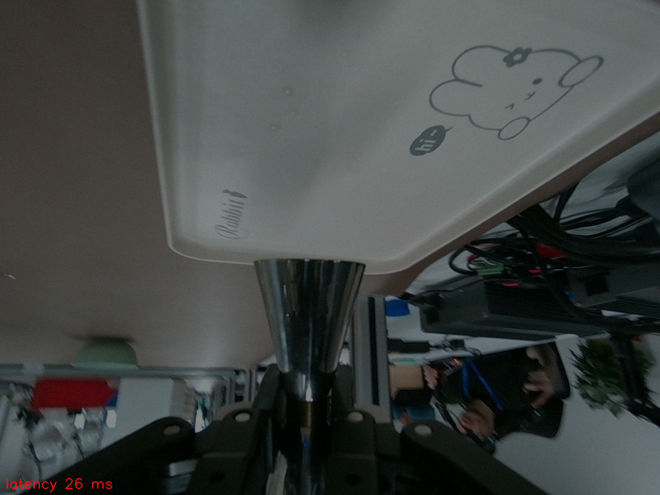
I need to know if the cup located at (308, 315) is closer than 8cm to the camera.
No.
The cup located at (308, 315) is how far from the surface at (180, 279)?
37.2cm.
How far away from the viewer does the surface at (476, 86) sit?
18.4cm.
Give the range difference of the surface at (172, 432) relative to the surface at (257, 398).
-2.4cm.
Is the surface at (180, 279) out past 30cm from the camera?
Yes.
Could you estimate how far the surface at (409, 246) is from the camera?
37.6cm.
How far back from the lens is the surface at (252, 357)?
124.1cm.
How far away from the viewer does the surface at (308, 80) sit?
17.9cm.
